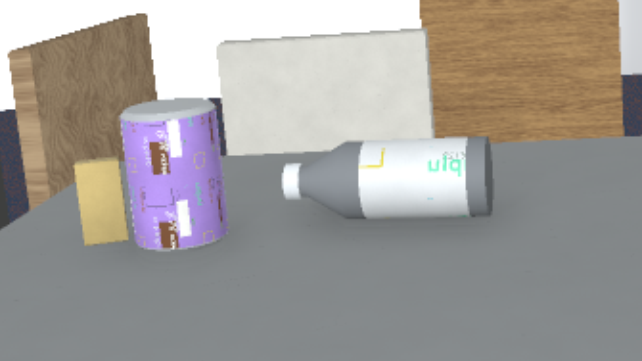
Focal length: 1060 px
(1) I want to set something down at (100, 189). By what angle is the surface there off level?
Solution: 90 degrees
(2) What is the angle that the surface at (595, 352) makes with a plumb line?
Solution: 90 degrees
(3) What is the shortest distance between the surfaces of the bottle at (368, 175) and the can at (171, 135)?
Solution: 4.8 centimeters
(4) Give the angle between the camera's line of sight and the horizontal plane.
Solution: 14 degrees
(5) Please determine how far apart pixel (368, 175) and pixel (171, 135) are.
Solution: 15.6 centimeters
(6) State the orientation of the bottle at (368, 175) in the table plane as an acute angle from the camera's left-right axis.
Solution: 14 degrees
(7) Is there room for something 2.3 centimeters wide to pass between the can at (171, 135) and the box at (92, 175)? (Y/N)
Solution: N
